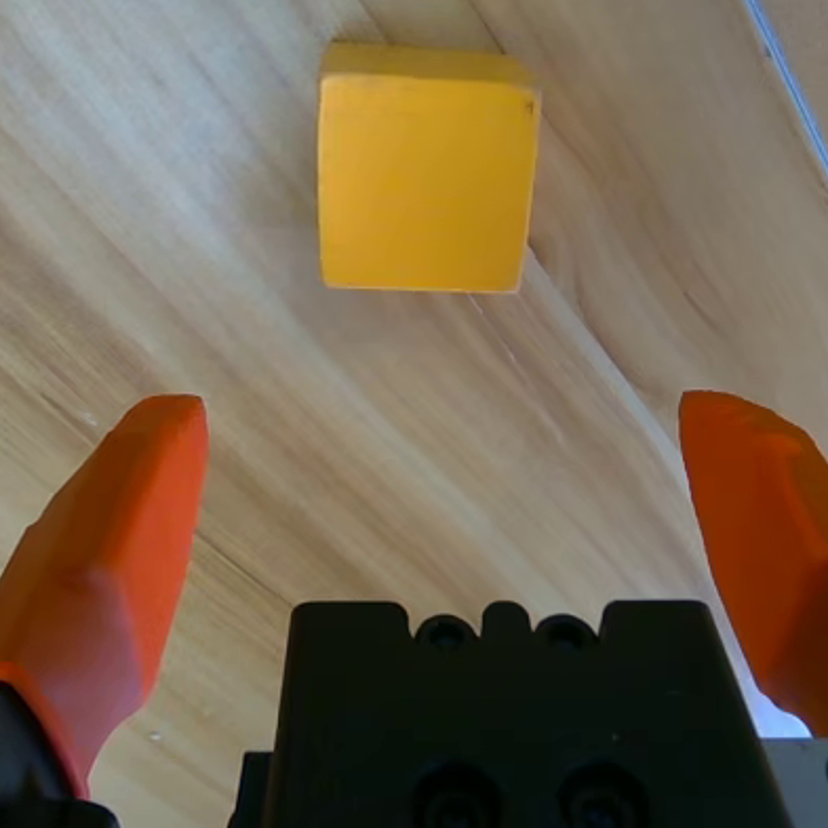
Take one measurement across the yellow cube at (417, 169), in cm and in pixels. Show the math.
True size ≈ 3.8 cm
Endpoints: (317, 162), (533, 179)
Size in the image = √((533 - 317)² + (179 - 162)²) = 217 px
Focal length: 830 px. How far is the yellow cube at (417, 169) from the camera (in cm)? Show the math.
Depth = focal length × true size / size in the image = 830 × 3.8 / 217 = 14.5 cm
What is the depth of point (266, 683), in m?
0.265
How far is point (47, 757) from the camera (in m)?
0.086
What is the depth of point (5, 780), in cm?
7.9
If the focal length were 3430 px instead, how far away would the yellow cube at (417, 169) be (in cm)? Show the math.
Depth = focal length × true size / size in the image = 3430 × 3.8 / 217 = 60.1 cm
